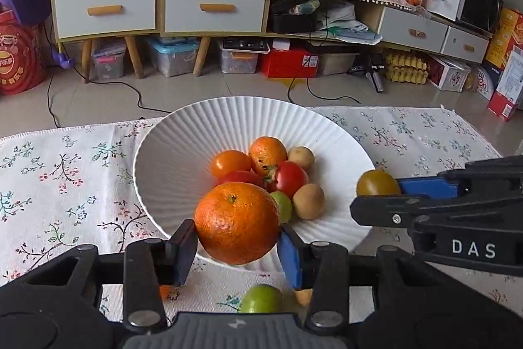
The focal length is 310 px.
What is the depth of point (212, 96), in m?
1.06
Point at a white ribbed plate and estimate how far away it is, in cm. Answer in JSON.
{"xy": [170, 169], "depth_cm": 25.6}
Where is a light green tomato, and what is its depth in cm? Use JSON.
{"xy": [262, 299], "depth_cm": 18.0}
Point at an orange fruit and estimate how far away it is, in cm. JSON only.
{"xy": [237, 226], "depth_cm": 12.8}
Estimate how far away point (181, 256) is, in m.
0.11
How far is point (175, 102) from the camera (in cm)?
100.8
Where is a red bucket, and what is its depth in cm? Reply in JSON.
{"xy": [18, 70], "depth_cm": 93.4}
